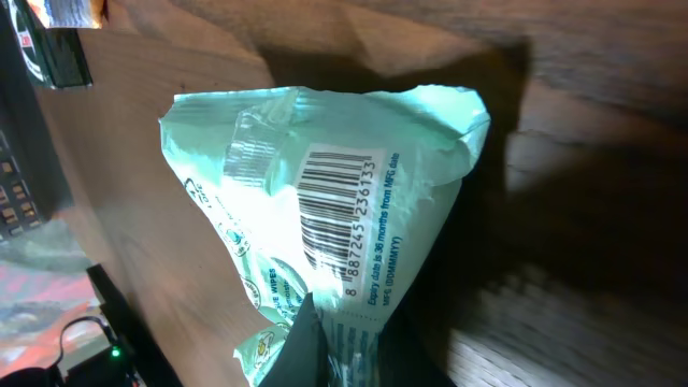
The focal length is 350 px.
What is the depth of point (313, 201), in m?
0.066
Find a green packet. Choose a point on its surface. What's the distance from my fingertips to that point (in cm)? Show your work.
Where the fingertips would meet: at (340, 320), depth ≈ 9.5 cm
Green packet: at (320, 172), depth ≈ 6.6 cm
Ahead = object depth - fingertip depth = 6.6 - 9.5 = -2.9 cm
Right of the fingertips ≈ -0.4 cm
Down from the fingertips ≈ -3.8 cm
Total distance = sqrt(ahead^2 + right^2 + down^2) = sqrt((-2.9)^2 + (-0.4)^2 + (-3.8)^2) = 4.8 cm
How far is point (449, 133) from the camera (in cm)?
6.5
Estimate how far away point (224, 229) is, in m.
0.097
